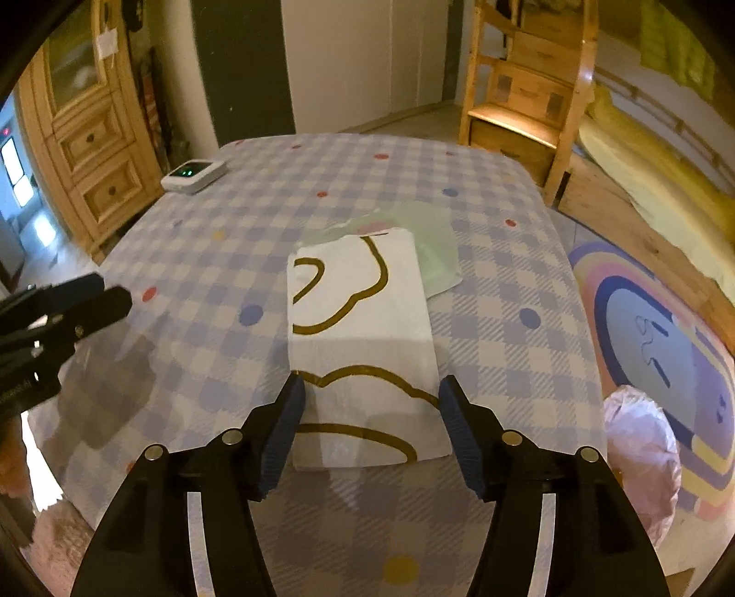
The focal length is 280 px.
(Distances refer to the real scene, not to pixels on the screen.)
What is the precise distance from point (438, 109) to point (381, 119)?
73.6cm

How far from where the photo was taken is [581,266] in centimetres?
78.6

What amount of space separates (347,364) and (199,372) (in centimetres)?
8.4

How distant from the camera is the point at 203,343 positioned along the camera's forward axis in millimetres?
143

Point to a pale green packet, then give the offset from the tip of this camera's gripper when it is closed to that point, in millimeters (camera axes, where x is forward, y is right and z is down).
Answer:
(432, 248), offset (56, 40, -80)

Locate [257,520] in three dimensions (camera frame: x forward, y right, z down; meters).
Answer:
(0.090, -0.049, 0.089)

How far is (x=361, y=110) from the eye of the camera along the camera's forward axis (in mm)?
1302

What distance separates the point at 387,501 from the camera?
9.8cm

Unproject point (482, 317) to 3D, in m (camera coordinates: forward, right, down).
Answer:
(0.152, 0.063, 0.002)

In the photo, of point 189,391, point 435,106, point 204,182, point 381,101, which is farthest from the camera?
point 435,106

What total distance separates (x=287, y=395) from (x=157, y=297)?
149 mm

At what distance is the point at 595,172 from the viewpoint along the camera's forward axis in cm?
74.1

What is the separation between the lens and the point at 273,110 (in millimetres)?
906

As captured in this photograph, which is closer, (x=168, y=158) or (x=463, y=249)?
(x=463, y=249)

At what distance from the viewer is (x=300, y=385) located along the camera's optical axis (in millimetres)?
111

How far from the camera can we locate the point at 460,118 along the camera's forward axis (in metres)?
1.695

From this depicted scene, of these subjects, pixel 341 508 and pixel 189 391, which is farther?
pixel 189 391
